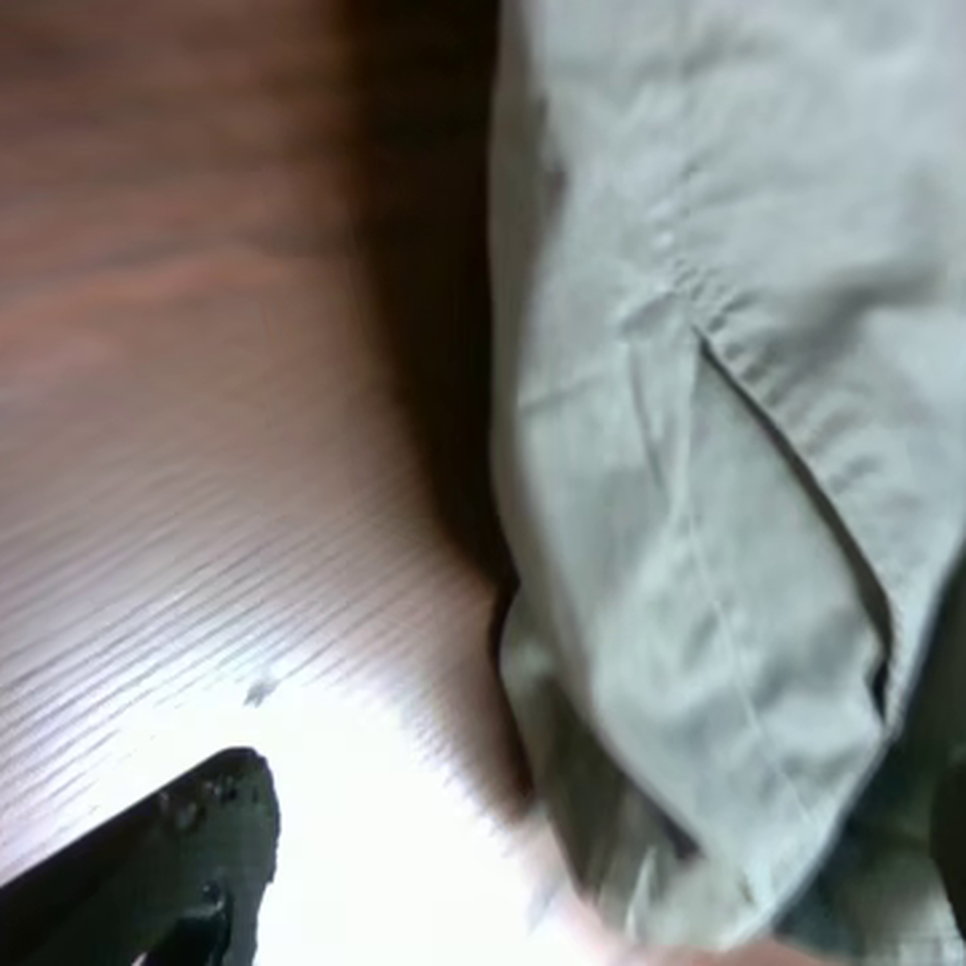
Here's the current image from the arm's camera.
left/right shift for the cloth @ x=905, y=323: Right by 7.8 cm.
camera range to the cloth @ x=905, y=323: 23.0 cm.
